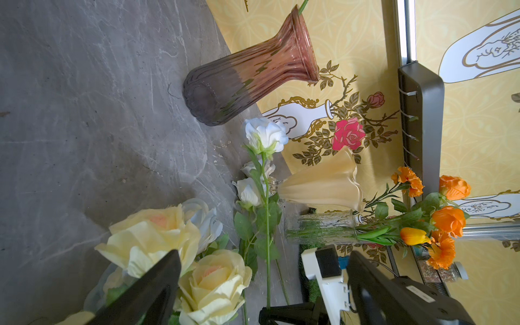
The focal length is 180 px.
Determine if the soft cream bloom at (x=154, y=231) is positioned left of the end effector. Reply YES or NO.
YES
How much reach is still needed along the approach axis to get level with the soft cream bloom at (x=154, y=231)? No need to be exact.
2 inches
